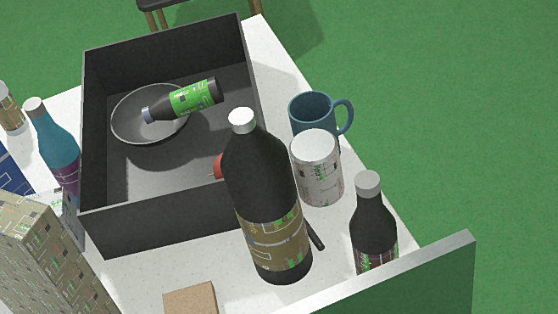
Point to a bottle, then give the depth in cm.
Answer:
(1, 102), 128.9 cm

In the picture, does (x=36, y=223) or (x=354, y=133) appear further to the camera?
(x=354, y=133)

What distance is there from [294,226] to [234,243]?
0.581ft

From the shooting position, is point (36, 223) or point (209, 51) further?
point (209, 51)

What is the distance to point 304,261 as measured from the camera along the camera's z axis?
3.319ft

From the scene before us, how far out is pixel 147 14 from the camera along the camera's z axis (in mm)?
2418

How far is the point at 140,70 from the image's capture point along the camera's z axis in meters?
1.347

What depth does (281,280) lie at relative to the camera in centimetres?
101.8

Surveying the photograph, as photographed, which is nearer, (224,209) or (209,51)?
(224,209)

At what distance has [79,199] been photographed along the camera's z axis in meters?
1.046

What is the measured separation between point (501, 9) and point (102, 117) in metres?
1.942

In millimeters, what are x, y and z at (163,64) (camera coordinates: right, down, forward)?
(-223, -179, 1345)

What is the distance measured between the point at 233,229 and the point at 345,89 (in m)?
1.580

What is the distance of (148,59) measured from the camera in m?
1.332

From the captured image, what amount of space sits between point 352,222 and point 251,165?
15.3cm

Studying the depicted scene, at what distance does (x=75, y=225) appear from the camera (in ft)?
3.665

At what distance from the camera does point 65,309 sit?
88.5cm

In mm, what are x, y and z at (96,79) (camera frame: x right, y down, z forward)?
(-349, -149, 1327)
